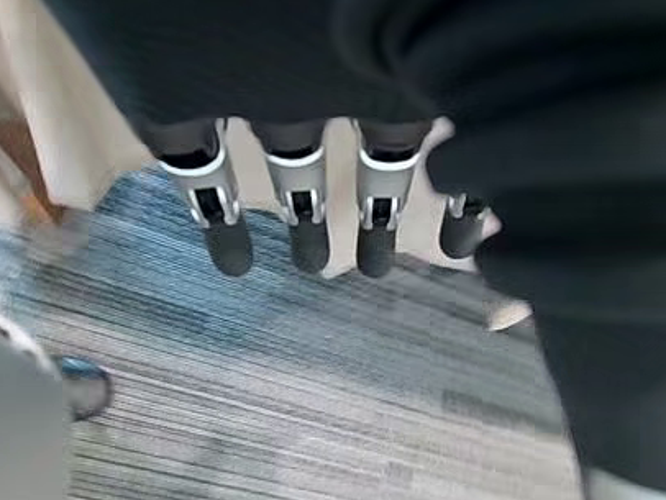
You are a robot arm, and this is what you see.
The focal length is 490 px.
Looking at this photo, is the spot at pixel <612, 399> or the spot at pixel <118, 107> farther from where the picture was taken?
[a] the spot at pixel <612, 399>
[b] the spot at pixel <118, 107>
b
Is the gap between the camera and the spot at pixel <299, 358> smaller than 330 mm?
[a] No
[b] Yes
a
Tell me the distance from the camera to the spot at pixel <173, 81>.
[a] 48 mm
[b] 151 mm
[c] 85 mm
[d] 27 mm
c
